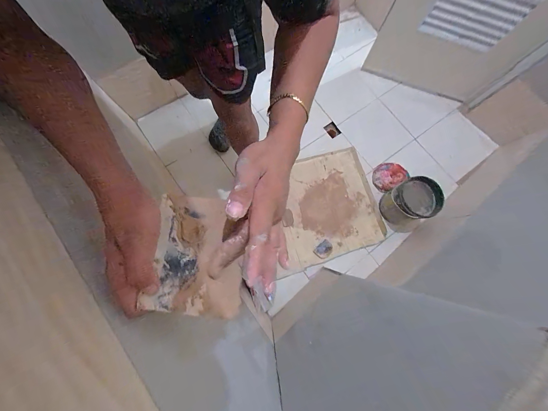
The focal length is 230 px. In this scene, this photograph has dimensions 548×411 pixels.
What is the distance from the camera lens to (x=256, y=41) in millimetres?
501

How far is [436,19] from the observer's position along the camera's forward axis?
1044mm

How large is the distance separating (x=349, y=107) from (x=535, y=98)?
0.770m

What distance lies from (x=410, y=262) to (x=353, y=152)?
0.606 m

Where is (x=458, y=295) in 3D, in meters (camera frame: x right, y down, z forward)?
(0.655, 0.320, 0.829)

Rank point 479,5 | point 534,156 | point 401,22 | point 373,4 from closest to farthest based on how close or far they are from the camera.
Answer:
point 479,5 < point 534,156 < point 373,4 < point 401,22

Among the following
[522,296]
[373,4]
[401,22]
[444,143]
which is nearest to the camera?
[522,296]

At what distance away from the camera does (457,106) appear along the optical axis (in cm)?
134.4

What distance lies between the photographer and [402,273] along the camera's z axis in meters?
1.010

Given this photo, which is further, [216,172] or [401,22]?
[401,22]

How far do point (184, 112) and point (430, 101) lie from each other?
1.427 metres

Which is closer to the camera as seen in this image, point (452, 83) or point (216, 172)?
point (216, 172)

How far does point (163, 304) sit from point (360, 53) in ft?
4.948

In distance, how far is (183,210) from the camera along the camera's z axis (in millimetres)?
248

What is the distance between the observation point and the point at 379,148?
1253 mm

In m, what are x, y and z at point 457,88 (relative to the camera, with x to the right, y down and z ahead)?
(1.139, -0.730, 1.448)

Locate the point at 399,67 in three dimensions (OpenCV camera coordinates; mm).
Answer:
(971, -1065, 1797)

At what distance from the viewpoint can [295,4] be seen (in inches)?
12.71

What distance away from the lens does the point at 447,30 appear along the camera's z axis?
40.91 inches

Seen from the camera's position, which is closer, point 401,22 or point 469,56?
point 469,56

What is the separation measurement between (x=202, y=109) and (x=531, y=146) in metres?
1.554

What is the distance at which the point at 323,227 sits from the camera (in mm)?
1108

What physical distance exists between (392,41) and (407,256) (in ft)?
5.308
